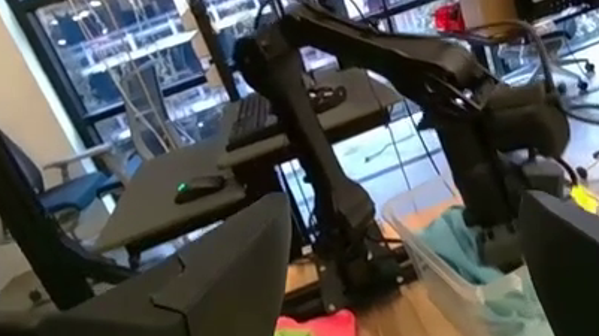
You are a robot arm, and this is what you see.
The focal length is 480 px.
Query: Quick one: gripper-relative move to the cloth at pixel (514,320), all three components? No need to be exact.
Result: right 14 cm; down 30 cm; forward 30 cm
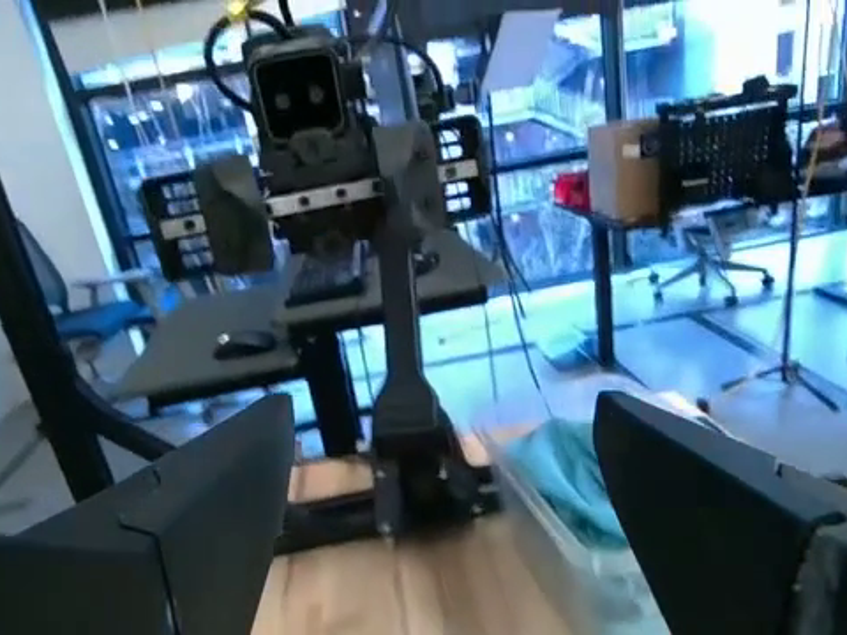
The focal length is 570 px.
Query: Quick one: gripper-relative move to the cloth at pixel (553,455), all three components? No need to be exact.
Result: right 13 cm; down 24 cm; forward 34 cm
